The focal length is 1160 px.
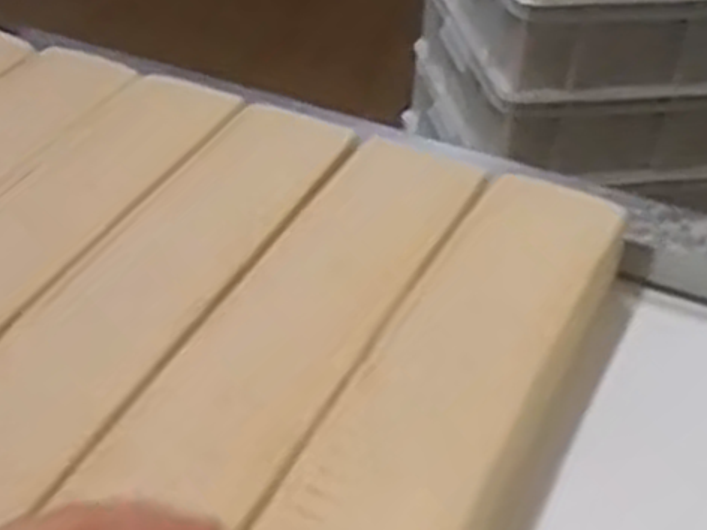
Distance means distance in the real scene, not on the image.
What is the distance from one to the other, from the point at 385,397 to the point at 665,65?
99.4cm

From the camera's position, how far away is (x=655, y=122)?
1456mm

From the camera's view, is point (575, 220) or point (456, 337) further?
point (575, 220)

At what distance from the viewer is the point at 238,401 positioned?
1.706 ft

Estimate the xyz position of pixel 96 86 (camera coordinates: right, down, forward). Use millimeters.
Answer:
(-160, -111, 710)

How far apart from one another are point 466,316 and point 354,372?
0.066m

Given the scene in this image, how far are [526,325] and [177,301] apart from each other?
0.550ft

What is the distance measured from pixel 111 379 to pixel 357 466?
0.119m

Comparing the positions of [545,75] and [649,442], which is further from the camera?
[545,75]

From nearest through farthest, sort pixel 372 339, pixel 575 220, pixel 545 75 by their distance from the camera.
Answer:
pixel 372 339
pixel 575 220
pixel 545 75

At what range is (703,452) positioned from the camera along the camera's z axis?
0.640 metres

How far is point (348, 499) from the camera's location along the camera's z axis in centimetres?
48.3

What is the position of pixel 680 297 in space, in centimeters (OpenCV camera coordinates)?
(18.5, 1.7, 67.2)

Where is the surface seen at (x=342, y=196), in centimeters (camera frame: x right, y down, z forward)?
(-0.6, -3.8, 64.0)

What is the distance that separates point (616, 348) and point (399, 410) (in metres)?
0.176

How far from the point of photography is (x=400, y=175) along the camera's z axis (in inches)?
25.79

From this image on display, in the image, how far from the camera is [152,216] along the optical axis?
2.021ft

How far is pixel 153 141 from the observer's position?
66.7 centimetres

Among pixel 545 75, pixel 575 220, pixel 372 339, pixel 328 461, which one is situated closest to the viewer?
pixel 328 461

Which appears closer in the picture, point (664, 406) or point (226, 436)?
point (226, 436)

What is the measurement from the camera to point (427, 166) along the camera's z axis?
0.662 metres

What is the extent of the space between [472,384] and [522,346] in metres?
0.036

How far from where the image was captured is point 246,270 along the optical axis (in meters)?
0.587
